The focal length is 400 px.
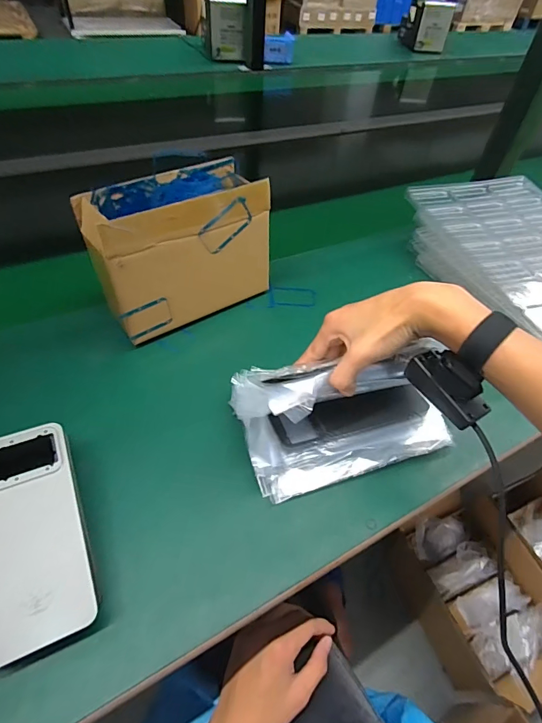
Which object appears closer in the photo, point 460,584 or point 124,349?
point 124,349

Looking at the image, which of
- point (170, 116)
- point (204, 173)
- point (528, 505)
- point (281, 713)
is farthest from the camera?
point (170, 116)

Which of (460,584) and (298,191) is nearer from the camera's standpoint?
(460,584)

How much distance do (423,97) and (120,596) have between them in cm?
196.8

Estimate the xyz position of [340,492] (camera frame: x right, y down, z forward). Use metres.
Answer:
(0.066, 0.122, 0.369)

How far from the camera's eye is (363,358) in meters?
0.315

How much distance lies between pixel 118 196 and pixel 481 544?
3.397 feet

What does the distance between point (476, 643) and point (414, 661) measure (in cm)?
18.1

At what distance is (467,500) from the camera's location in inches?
37.95

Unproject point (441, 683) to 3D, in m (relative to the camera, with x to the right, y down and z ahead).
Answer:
(0.380, 0.713, 0.870)

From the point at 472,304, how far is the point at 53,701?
0.402 m

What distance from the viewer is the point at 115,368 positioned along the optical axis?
0.457 metres

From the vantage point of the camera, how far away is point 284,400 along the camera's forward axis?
1.071 ft

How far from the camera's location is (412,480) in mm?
388

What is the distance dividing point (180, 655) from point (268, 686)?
0.130 m

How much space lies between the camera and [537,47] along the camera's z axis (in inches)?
20.56

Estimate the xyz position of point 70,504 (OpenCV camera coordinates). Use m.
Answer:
(-0.153, 0.110, 0.314)

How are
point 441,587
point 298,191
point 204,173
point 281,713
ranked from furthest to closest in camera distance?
point 298,191, point 441,587, point 204,173, point 281,713

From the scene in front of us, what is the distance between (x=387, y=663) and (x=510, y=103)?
1.130 metres

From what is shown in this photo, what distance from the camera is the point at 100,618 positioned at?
0.305 meters

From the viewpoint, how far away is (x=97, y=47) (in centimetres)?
129.3

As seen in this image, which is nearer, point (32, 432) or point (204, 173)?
point (32, 432)

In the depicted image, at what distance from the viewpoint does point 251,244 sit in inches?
18.81
